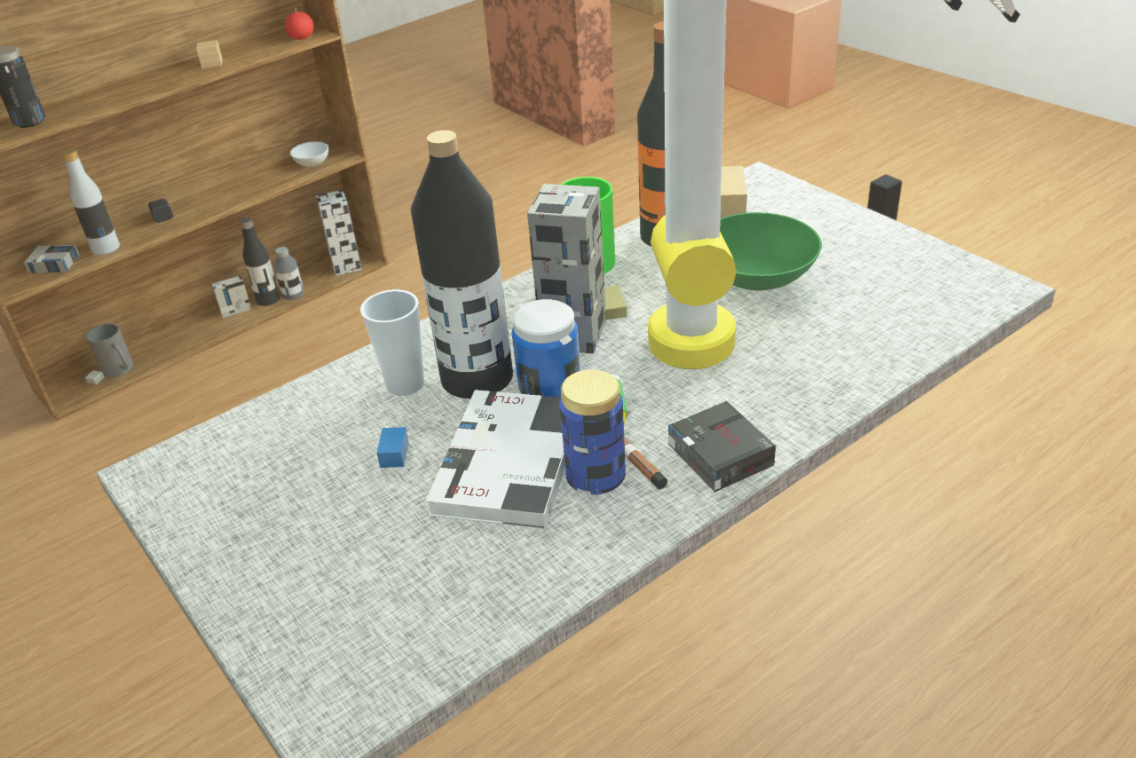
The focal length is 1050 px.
Report the point-to-point distance between pixel x=726, y=470 and the bowl at x=769, y=248. (Unit: feet) Tell me briefly. -> About 1.5 feet, straight-line.
Tell me the distance from the camera to the bottle at x=461, y=272. (Unit: feet) Tell me briefly. -> The depth is 3.7 feet.
In terms of distance from the camera, does pixel x=1006, y=632 exceed the bowl at x=769, y=248? Write 1 for yes and 0 for no. -> 1
